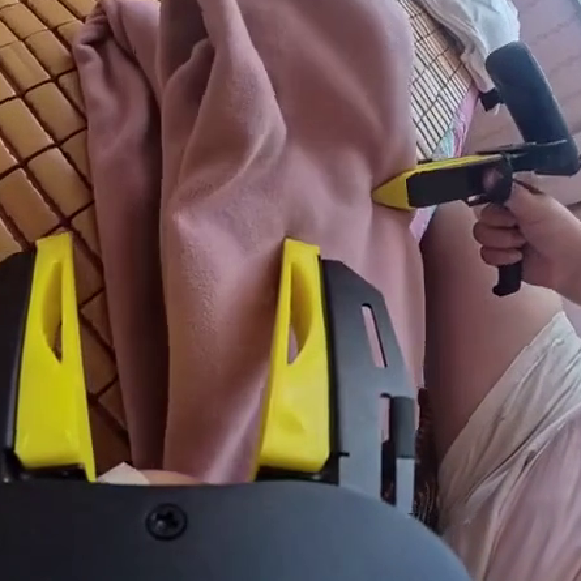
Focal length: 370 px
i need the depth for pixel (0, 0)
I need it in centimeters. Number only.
13.2

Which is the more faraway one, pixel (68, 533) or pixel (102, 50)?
pixel (102, 50)

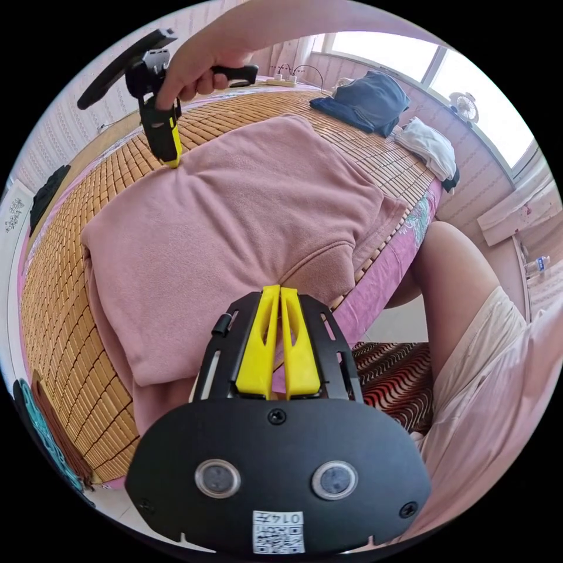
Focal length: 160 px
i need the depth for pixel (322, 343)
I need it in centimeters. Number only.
7.8

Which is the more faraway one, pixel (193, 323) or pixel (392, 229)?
pixel (392, 229)

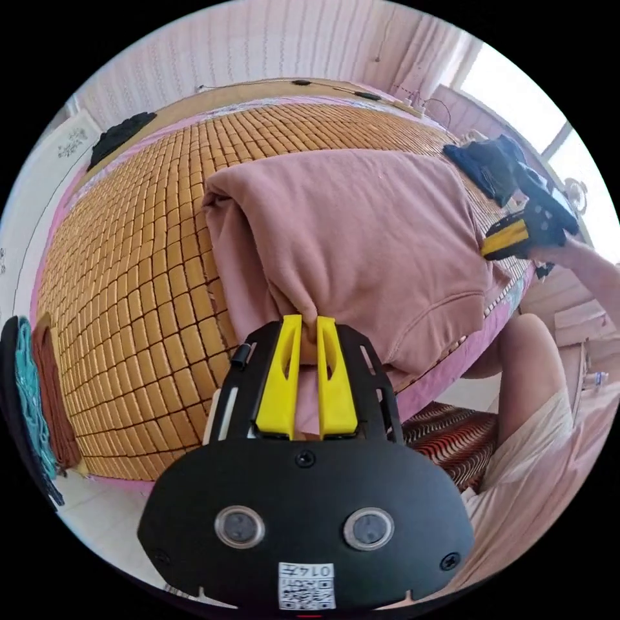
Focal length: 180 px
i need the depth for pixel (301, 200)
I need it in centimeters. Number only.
16.4

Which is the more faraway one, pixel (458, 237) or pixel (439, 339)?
pixel (458, 237)

